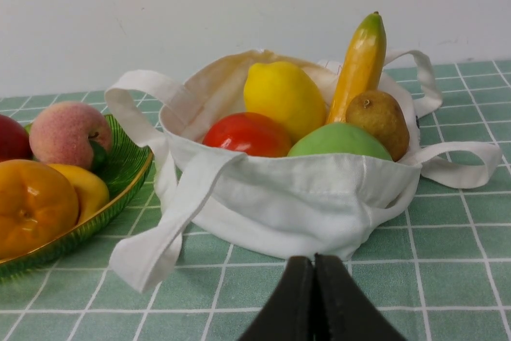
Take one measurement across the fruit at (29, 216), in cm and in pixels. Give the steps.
Physical span ≈ 6.8 cm
Opposite edges: (29, 160), (29, 251)
Span in the image = 251 − 160 = 91 px
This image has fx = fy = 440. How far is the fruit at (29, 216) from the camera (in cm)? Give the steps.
Distance from the camera = focal length × physical span ÷ span in the image = 440 × 6.8 ÷ 91 = 32.9 cm
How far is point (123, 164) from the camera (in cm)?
44.1
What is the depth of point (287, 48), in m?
0.597
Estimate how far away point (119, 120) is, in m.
0.386
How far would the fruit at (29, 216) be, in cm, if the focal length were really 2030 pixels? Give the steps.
Distance from the camera = focal length × physical span ÷ span in the image = 2030 × 6.8 ÷ 91 = 151.7 cm
